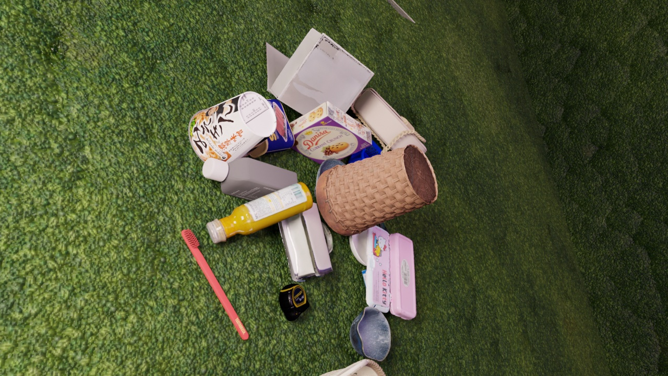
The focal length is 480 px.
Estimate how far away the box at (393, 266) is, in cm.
110.5
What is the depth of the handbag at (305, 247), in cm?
97.4
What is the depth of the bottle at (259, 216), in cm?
84.3
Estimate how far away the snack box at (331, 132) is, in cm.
104.9
